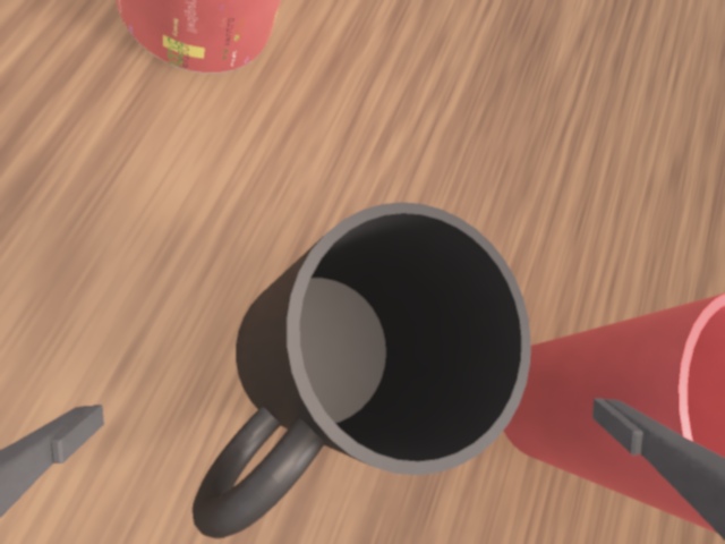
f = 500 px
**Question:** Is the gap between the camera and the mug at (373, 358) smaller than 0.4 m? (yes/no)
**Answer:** yes

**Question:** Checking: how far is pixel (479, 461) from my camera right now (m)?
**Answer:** 0.231 m

